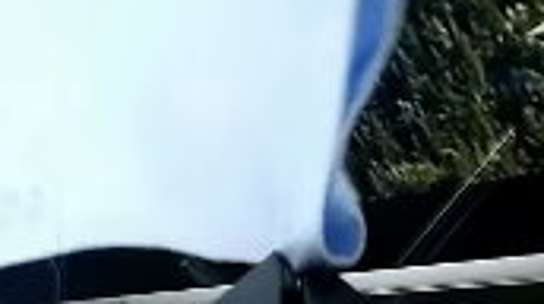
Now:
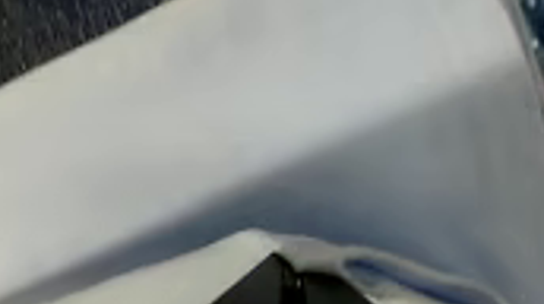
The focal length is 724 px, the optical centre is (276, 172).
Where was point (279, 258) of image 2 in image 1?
on the gripper
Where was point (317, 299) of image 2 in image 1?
on the gripper
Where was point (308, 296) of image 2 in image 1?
on the gripper
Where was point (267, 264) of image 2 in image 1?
on the gripper
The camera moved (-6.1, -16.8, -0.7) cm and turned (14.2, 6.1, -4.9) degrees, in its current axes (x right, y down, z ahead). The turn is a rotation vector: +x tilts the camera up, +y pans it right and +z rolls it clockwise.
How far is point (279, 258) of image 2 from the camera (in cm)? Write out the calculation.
Same point in image 1: it moves with the camera, so can't triangulate
Depth by eye ~ 15.9 cm
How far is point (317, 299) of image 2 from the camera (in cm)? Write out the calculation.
Same point in image 1: it moves with the camera, so can't triangulate
Depth by eye ~ 13.5 cm
